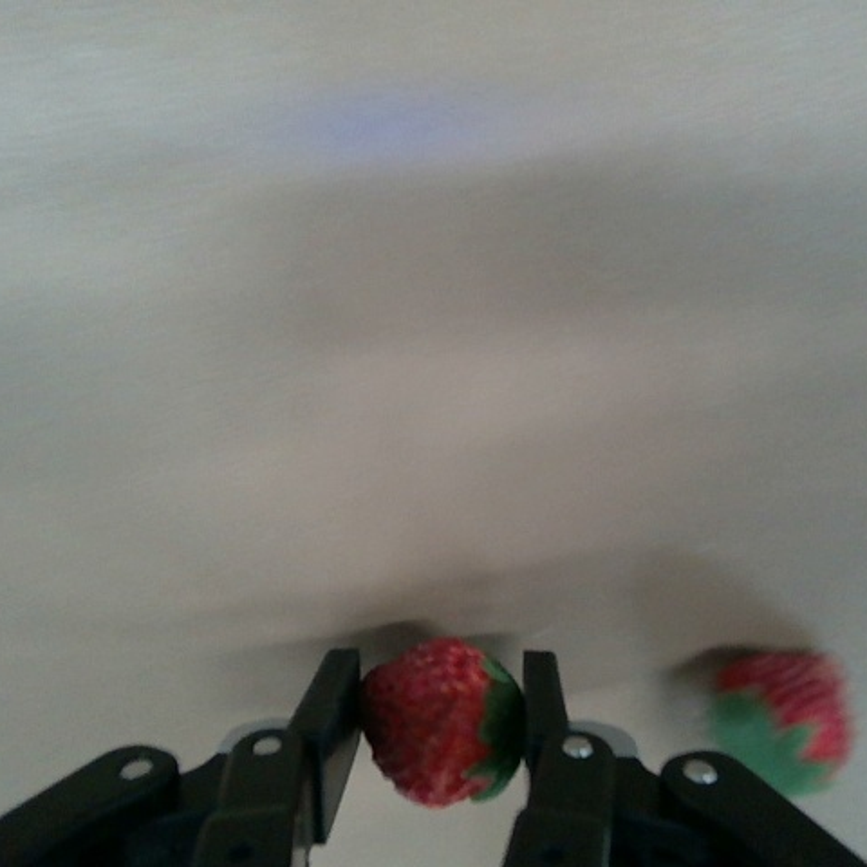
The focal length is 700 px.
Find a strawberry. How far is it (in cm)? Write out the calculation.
Location: (439, 705)
Edges: (420, 645), (471, 798)
Apparent size = sqrt((471 - 420)^2 + (798 - 645)^2) = 161 px
True size: about 3.0 cm
Distance = focal length * true size / apparent size = 700 * 3.0 / 161 = 13.0 cm
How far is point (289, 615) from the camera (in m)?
0.159
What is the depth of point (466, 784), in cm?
13.3
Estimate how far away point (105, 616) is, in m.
0.155
